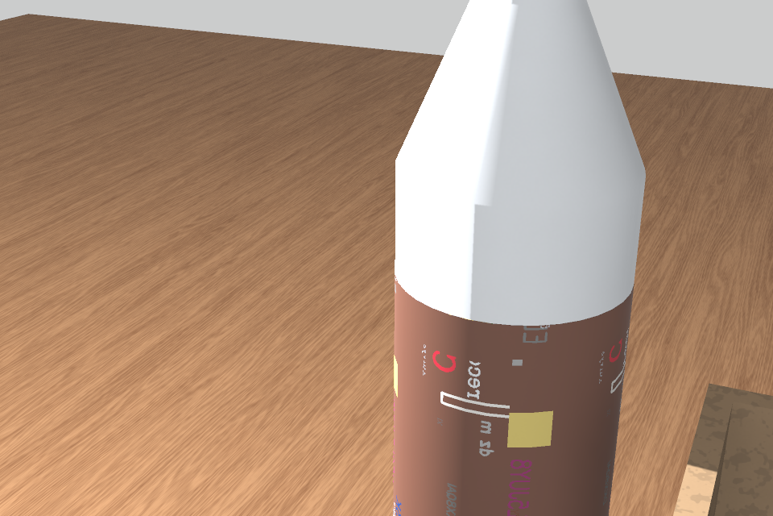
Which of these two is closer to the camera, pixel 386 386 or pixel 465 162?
pixel 465 162

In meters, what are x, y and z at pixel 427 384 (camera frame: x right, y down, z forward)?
(0.013, 0.039, 0.317)

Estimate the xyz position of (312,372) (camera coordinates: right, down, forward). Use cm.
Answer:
(-16.0, 24.5, 221.2)

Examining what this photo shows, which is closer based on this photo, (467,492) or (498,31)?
(498,31)

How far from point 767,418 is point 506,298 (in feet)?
0.301

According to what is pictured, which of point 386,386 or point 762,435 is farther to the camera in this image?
point 386,386

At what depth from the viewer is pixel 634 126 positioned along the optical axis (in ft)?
12.842

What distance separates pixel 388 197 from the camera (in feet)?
10.495

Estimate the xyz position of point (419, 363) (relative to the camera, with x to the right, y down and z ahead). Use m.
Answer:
(0.010, 0.032, 0.318)

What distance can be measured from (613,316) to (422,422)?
0.224 feet

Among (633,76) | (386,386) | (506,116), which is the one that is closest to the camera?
(506,116)

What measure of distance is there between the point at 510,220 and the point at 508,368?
47mm

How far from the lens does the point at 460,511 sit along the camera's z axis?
12.87 inches

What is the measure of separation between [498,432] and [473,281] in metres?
0.050

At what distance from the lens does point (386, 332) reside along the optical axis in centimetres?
237.9

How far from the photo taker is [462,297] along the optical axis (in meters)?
0.298

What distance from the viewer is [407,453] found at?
1.108 feet

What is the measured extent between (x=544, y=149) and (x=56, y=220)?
291.2 cm

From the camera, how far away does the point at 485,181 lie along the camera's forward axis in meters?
0.284

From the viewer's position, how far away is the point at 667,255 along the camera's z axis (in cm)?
279.3

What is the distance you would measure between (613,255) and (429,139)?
63 millimetres

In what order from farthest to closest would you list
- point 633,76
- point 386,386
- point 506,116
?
point 633,76 → point 386,386 → point 506,116

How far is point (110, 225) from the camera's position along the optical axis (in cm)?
297.8
